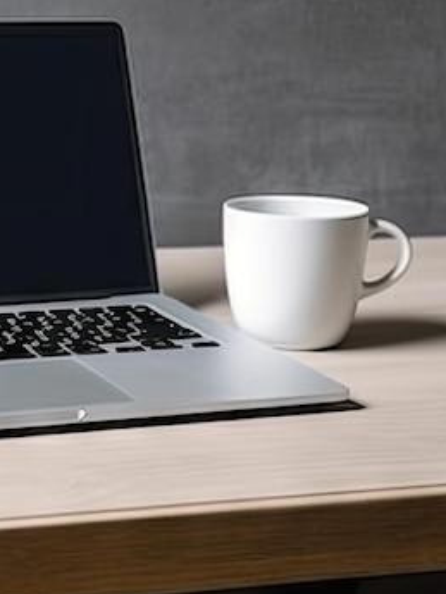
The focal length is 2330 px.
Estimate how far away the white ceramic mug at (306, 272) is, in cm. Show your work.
Edge pixels: (223, 260), (411, 260)
Physical size: about 9.5 cm
Size in pixels = 411 - 223 = 188 px
Distance from the camera = focal length * physical size / size in pixels = 2330 * 9.5 / 188 = 117.7 cm
